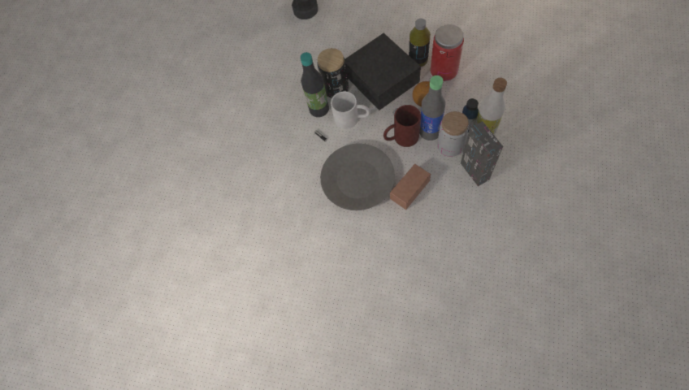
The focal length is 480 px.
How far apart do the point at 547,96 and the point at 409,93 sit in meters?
0.387

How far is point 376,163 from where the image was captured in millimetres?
1317

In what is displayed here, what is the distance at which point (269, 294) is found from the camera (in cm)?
120.6

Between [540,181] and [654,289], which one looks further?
[540,181]

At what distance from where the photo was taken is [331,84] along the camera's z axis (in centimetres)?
136.1

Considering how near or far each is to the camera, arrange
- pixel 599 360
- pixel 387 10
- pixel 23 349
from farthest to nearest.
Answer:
pixel 387 10 > pixel 23 349 > pixel 599 360

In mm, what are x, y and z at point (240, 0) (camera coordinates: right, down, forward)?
(-355, -661, 1627)

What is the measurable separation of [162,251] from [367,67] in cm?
76.4

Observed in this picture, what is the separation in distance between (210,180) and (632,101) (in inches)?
47.22

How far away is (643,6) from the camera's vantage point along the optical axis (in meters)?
1.454

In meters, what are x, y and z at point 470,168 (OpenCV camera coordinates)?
(0.329, -0.069, 1.257)

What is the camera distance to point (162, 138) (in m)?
1.429

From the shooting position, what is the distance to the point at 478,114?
1238 millimetres

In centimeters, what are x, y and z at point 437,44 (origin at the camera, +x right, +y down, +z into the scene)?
(25.1, -40.7, 129.5)

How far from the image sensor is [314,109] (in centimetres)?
136.9

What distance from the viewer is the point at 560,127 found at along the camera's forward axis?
131.6cm

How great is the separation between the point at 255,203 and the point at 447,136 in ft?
1.778

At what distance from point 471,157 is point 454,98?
0.254 meters

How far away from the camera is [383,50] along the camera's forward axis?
4.563 ft

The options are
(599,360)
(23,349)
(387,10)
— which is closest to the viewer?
(599,360)

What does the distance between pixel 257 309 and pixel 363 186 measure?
0.423m

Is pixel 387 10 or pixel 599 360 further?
pixel 387 10
